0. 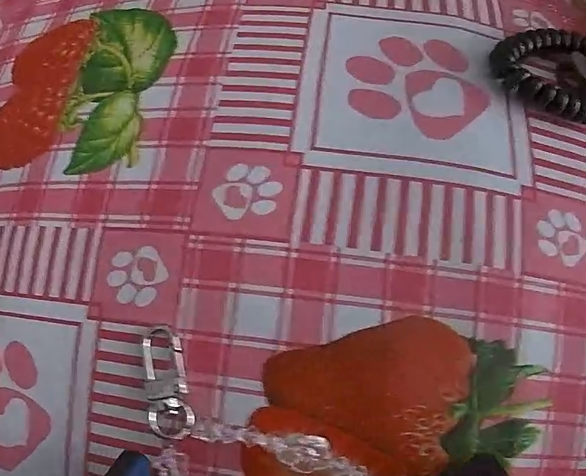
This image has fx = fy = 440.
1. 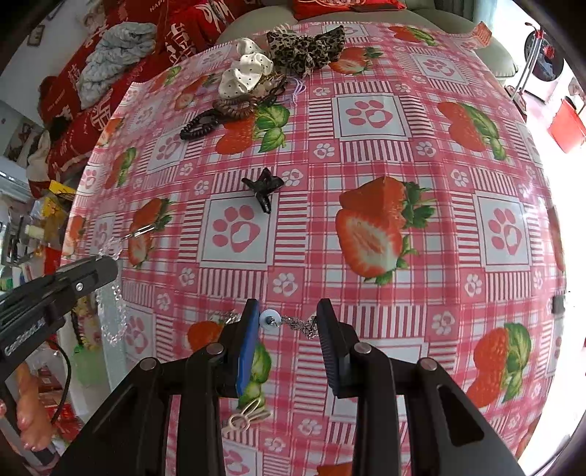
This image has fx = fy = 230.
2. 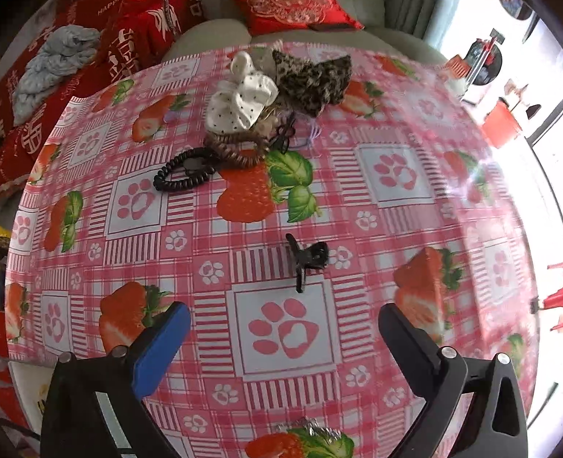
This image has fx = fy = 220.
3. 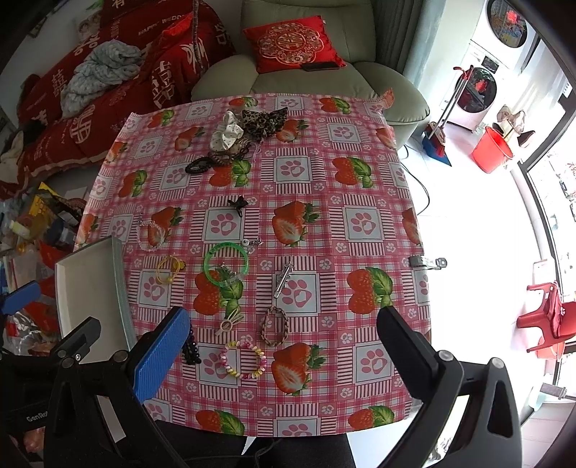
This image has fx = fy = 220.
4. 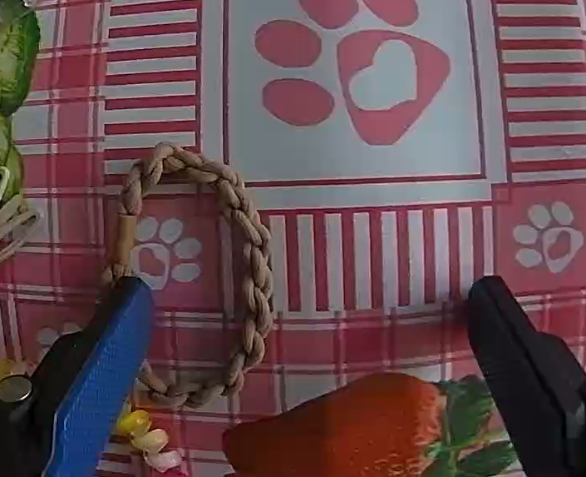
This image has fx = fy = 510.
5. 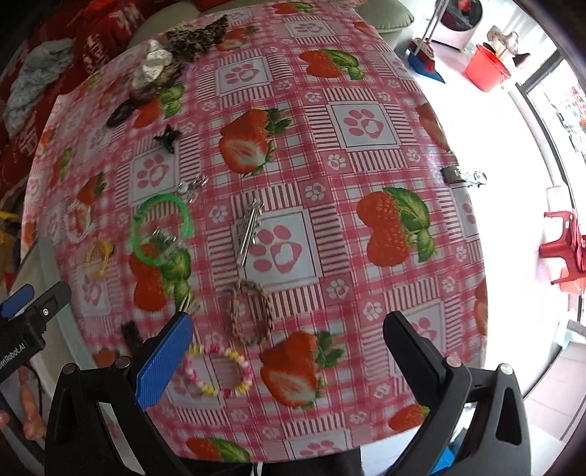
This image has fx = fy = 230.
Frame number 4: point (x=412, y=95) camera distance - 12 centimeters.
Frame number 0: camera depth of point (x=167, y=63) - 15 centimeters.
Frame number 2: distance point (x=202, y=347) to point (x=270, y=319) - 6 centimeters.
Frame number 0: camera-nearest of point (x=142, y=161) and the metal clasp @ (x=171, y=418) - The metal clasp @ (x=171, y=418).
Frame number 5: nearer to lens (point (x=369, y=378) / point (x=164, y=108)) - Point (x=369, y=378).
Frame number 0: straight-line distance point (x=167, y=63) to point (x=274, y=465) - 14 centimeters.
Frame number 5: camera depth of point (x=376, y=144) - 22 centimeters.
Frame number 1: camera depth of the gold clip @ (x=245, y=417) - 16 centimeters.
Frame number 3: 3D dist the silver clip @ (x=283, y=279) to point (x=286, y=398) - 20 centimeters.
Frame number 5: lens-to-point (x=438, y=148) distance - 22 centimeters.
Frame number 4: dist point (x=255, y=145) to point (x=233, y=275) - 3 centimeters.
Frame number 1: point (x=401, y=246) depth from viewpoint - 16 centimeters.
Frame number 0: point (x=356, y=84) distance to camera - 14 centimeters.
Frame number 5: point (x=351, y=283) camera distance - 21 centimeters.
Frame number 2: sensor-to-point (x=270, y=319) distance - 15 centimeters.
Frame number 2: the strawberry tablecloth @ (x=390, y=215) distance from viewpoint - 18 centimeters.
